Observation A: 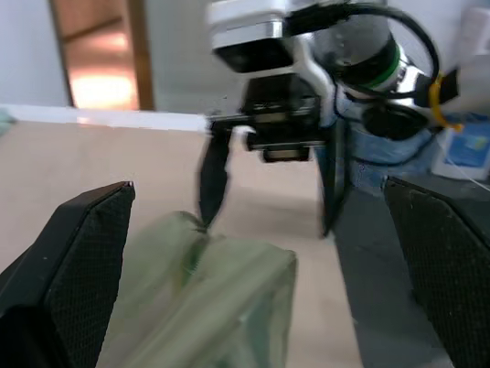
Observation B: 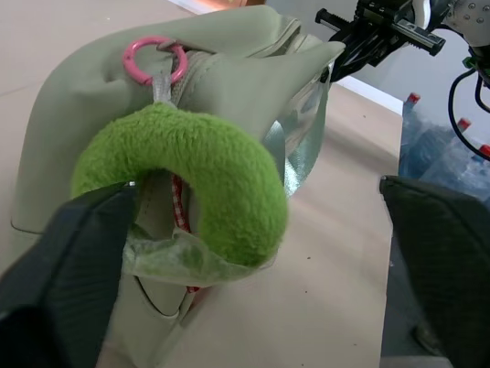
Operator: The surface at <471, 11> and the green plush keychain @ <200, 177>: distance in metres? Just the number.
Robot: 0.375
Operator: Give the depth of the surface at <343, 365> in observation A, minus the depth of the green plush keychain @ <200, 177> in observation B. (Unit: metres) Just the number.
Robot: 0.210
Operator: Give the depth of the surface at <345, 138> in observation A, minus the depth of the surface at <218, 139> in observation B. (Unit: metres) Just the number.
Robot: 0.195
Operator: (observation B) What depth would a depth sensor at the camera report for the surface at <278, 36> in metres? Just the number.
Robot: 0.189
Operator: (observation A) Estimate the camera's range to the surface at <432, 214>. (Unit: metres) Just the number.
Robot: 0.080
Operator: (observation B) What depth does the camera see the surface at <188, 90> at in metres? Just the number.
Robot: 0.129
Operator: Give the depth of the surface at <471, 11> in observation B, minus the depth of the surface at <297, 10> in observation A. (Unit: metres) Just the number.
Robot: 0.130
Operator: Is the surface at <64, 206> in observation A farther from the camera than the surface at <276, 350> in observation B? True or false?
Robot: false
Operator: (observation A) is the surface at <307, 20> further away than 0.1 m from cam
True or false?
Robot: true
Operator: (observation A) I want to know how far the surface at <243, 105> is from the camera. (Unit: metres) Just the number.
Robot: 0.263
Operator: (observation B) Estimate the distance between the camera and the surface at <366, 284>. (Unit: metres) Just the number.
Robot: 0.299
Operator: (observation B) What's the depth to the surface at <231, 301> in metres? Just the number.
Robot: 0.239
